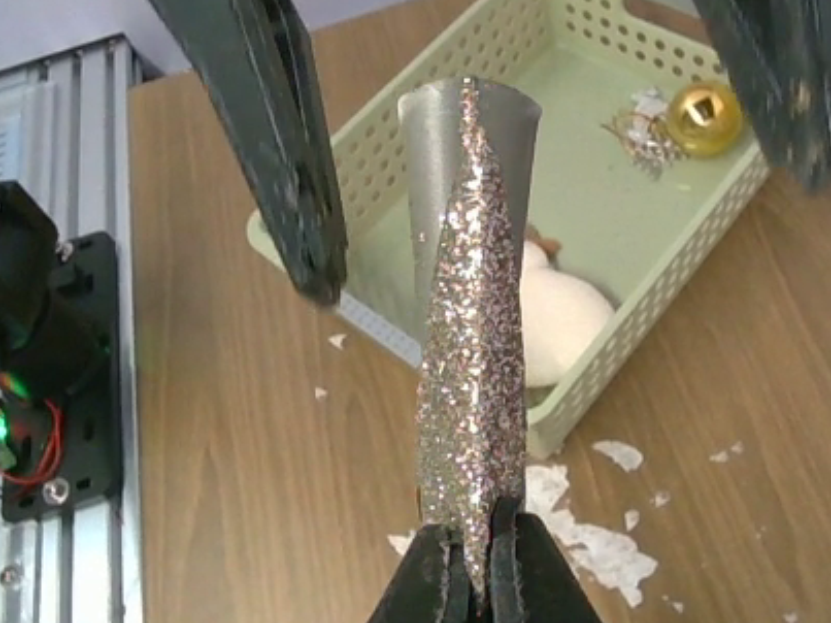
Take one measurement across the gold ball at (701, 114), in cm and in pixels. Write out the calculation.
Actual size: about 4.5 cm
Edge pixels: (687, 86), (719, 151)
Size in the image = sqrt((719 - 687)^2 + (151 - 86)^2) = 72 px
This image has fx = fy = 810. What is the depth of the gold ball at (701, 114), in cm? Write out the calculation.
Distance from the camera = focal length * actual size / size in the image = 810 * 4.5 / 72 = 50.6 cm
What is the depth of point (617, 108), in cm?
55.9
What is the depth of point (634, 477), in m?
0.429
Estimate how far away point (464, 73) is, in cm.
53.7
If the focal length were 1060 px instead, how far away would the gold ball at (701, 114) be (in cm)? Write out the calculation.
Distance from the camera = focal length * actual size / size in the image = 1060 * 4.5 / 72 = 66.2 cm
